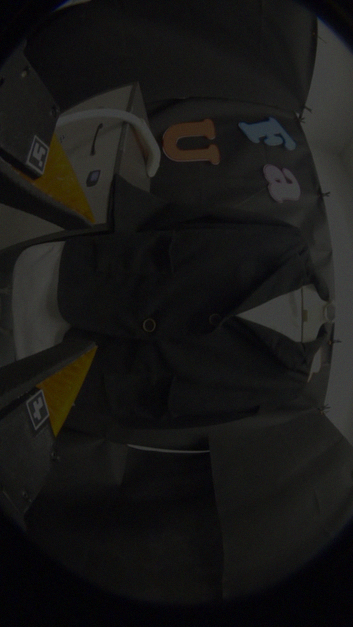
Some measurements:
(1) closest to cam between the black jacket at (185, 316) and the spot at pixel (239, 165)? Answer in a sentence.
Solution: The black jacket at (185, 316) is closer to the camera.
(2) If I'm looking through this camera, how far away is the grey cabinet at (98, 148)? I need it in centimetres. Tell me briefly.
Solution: About 37.1 cm.
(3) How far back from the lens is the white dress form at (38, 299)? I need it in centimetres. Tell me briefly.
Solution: About 36.8 cm from the camera.
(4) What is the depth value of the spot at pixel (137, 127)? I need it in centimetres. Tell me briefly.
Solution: 39.2 cm.
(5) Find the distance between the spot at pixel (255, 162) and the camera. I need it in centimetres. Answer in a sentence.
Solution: The camera is 76.1 cm from the spot at pixel (255, 162).
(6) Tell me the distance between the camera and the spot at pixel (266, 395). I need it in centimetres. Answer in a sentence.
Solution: The spot at pixel (266, 395) sits about 40.2 cm away.
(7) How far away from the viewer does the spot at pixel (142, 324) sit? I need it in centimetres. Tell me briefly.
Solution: Somewhere near 36.1 cm.
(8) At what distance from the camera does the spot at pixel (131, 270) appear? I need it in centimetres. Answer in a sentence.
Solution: I'd estimate 35.6 cm.
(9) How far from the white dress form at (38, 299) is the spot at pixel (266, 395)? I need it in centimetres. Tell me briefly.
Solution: About 59.1 cm apart.
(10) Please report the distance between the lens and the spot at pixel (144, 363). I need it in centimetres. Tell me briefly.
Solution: Roughly 36.7 cm from the viewpoint.
